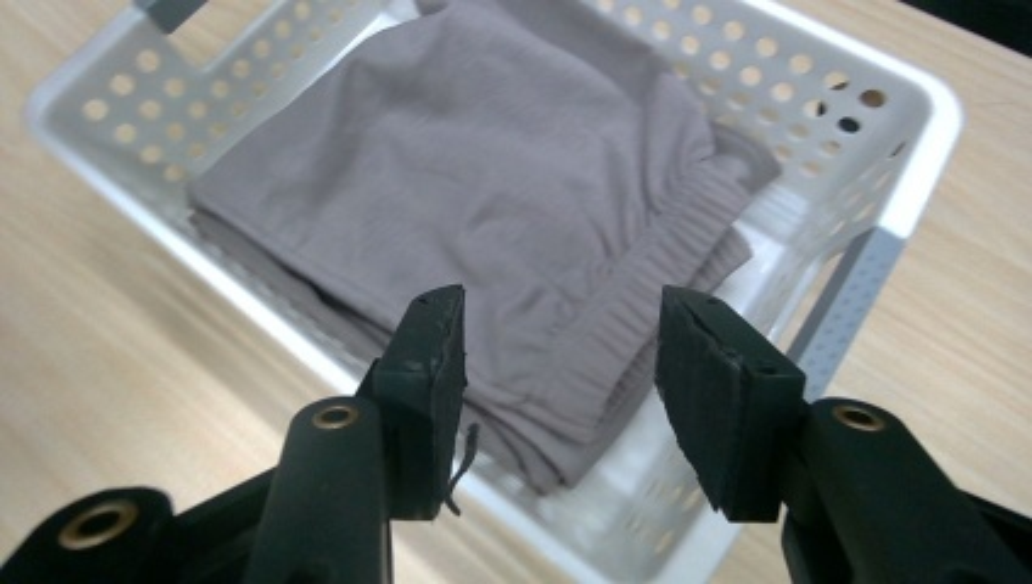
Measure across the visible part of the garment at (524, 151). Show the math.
Physical size ≈ 18.2 cm
Endpoints: (379, 343), (613, 35)
Apparent size = √((613 - 379)² + (343 - 35)²) = 387 px
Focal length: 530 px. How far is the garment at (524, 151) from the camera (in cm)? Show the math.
Distance from the camera = focal length × physical size / apparent size = 530 × 18.2 / 387 = 24.9 cm
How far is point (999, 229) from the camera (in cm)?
25.7
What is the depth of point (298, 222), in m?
0.237
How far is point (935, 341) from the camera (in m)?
0.241
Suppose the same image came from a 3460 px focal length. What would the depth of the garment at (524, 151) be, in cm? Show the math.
Distance from the camera = focal length × physical size / apparent size = 3460 × 18.2 / 387 = 162.7 cm
